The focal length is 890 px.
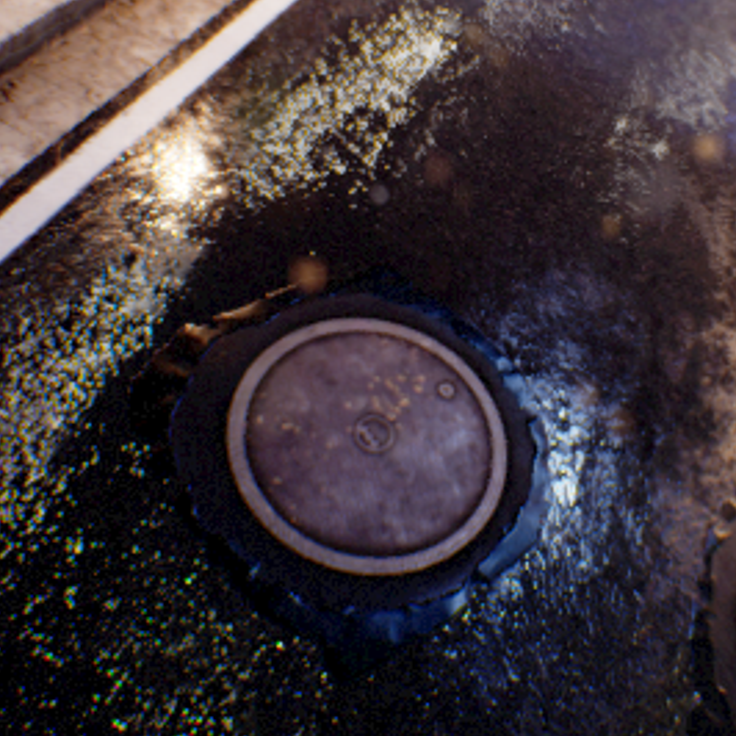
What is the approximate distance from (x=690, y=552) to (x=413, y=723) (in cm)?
126

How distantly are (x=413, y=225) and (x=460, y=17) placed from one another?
187 cm

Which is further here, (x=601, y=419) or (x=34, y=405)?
(x=601, y=419)

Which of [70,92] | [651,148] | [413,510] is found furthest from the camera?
[651,148]

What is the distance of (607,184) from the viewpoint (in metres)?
4.62

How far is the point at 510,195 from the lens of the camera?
4371 millimetres

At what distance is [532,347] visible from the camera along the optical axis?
3.85 metres

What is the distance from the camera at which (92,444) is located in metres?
3.20

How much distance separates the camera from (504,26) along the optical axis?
17.2ft

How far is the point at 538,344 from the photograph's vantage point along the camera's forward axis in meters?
3.87

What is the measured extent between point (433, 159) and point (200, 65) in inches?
47.7

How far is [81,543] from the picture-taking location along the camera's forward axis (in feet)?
9.93

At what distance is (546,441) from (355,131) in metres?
1.82

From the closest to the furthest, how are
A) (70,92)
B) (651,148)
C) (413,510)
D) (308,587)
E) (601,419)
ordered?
(308,587), (413,510), (601,419), (70,92), (651,148)

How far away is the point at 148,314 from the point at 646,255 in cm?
240

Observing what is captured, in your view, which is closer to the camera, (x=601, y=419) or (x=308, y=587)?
(x=308, y=587)

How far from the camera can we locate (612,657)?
3.18m

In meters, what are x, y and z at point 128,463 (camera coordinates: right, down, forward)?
(-0.74, 0.27, 3.19)

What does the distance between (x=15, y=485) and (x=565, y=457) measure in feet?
6.26

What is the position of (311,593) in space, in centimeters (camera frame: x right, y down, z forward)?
(-15, 68, 309)

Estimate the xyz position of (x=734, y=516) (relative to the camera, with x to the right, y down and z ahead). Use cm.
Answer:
(152, 60, 361)

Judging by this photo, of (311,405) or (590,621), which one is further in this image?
(311,405)

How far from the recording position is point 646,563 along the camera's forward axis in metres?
3.40
